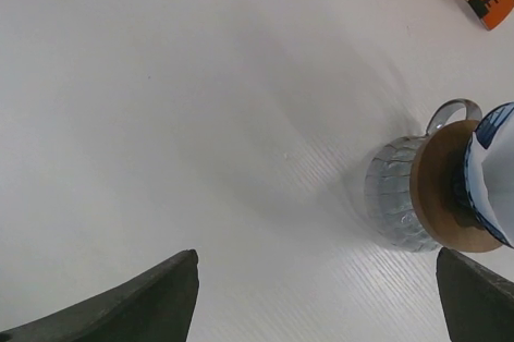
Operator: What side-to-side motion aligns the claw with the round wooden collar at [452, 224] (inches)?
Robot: Right: 3.8 inches
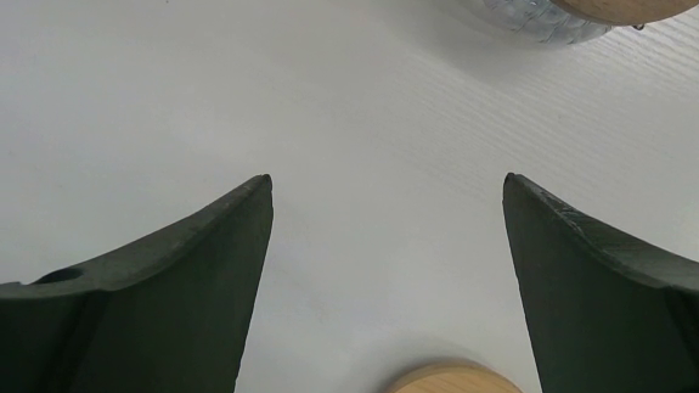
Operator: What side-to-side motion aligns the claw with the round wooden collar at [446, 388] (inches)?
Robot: Right: 1.4 inches
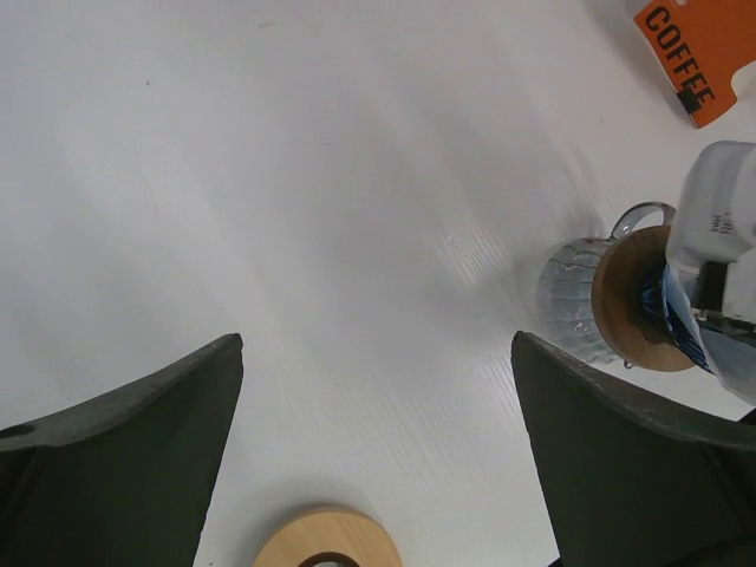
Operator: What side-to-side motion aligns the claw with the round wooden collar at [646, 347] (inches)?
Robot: Right: 6.9 inches
